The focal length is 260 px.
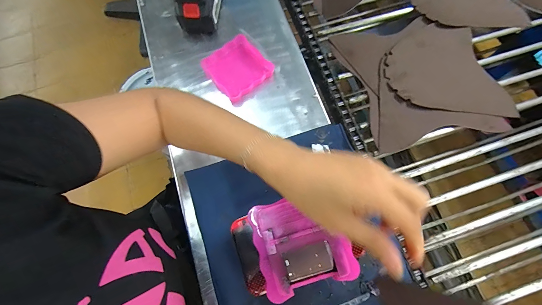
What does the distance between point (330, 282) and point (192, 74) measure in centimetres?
44.9

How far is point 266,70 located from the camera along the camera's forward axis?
1.622 ft

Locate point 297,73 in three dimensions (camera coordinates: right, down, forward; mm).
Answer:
(53, -157, 509)

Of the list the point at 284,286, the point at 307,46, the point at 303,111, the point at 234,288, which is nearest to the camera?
the point at 284,286

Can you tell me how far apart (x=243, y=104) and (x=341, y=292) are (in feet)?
1.190

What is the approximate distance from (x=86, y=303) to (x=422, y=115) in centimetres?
55.7

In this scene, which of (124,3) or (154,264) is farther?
(124,3)

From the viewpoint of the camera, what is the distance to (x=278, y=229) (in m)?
0.299

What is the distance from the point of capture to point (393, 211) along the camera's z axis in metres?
0.189

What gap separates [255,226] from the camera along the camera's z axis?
0.301 m

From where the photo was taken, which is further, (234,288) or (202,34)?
(202,34)

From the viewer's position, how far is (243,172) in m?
0.445

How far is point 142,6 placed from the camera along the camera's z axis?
548 mm

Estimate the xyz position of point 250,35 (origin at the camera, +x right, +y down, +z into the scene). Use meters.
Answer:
(-0.043, -0.245, 0.535)

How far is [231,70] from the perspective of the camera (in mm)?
500

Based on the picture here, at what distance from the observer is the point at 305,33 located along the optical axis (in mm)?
560

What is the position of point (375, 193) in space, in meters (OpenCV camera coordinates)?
(0.077, 0.030, 0.188)

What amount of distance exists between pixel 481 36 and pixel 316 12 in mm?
362

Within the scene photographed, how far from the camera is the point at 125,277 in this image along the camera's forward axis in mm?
214

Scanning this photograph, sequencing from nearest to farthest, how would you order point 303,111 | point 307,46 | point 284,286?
point 284,286
point 303,111
point 307,46

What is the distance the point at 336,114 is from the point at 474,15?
1.293 ft

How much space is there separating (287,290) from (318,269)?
0.042 meters

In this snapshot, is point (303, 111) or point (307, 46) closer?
point (303, 111)
